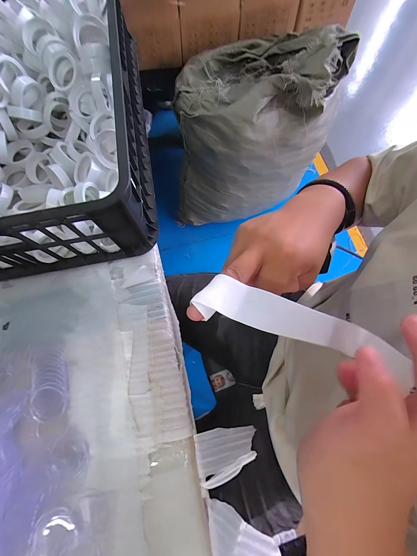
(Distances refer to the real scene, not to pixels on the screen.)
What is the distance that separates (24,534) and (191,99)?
98.4 centimetres

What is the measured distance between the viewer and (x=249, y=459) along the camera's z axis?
299 mm

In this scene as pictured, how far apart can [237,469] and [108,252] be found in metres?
0.35

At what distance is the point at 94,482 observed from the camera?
27.9cm

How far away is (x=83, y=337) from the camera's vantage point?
0.33 meters

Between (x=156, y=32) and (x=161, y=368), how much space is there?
99.7 cm

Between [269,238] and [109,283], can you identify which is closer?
[269,238]

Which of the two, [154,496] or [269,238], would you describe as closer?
[269,238]

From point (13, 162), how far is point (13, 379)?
0.36m

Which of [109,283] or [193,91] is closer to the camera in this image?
[109,283]

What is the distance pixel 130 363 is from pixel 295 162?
844 millimetres

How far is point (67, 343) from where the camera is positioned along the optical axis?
0.33 m

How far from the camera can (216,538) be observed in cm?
25.1

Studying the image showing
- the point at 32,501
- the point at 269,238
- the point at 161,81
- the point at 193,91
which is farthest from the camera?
the point at 161,81

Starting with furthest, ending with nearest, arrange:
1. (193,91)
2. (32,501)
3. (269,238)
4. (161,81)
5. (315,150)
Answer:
(161,81) > (315,150) > (193,91) > (32,501) > (269,238)

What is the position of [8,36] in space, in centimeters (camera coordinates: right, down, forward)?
(-34.0, -41.1, 38.7)

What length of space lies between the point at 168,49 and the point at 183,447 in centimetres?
111.5

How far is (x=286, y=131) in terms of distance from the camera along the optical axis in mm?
732

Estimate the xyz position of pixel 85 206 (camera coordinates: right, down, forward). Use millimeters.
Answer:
(-133, -78, 245)

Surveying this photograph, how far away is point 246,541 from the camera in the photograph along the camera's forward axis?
0.25 meters

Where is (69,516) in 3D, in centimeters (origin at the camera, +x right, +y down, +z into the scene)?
(-16.2, 27.9, 26.6)

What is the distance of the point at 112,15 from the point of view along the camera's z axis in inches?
13.07

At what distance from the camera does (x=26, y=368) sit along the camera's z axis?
318 millimetres
